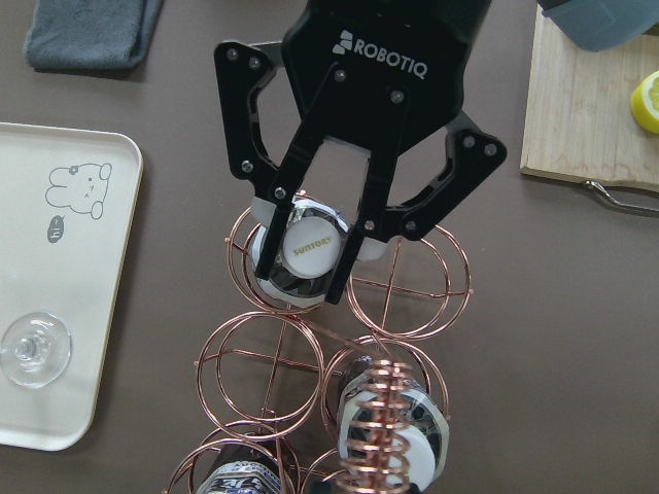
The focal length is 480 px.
From the viewpoint of this photo, the surface at column 445, row 267 is 0.456 meters away.
The distance from the surface at column 129, row 362 to the surface at column 569, row 265 is 0.428 meters.
Judging by eye, the surface at column 355, row 330 is 0.451 meters from the camera.
The distance between the lens and the surface at column 35, row 69 is 0.515 meters.
